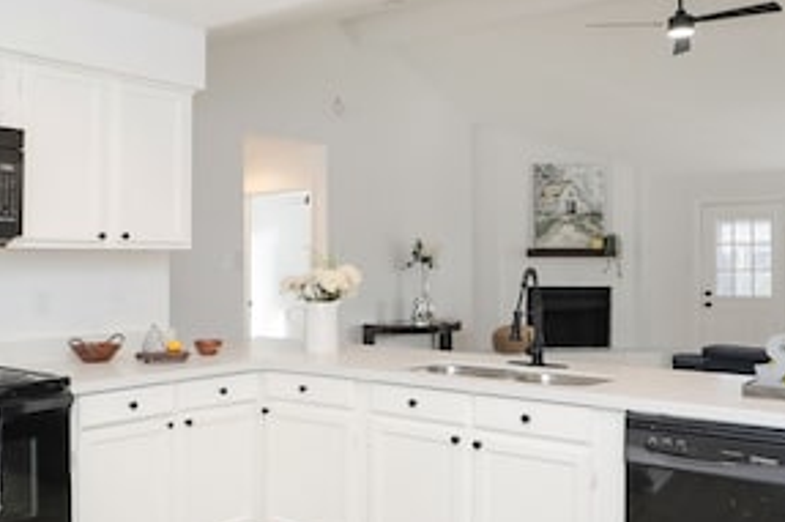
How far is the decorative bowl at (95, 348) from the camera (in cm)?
359.2
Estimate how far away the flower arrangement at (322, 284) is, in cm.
382.0
